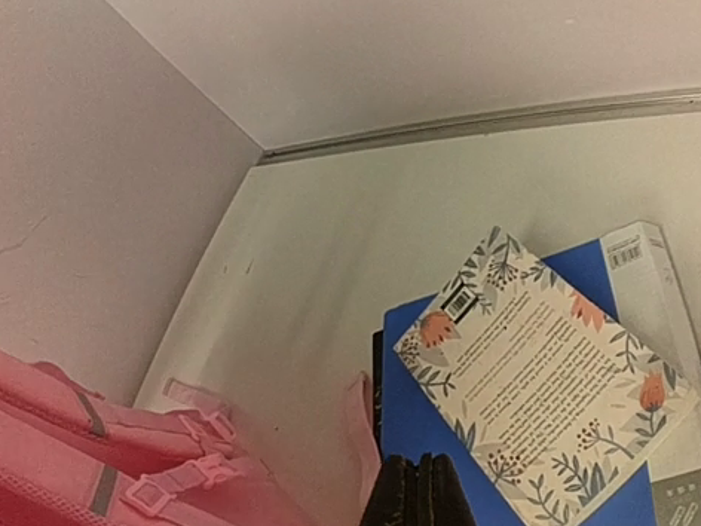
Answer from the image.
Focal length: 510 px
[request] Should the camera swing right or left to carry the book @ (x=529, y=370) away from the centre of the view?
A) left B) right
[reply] A
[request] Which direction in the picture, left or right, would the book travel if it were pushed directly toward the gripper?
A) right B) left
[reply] B
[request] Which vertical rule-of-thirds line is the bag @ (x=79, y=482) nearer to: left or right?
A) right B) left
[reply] B
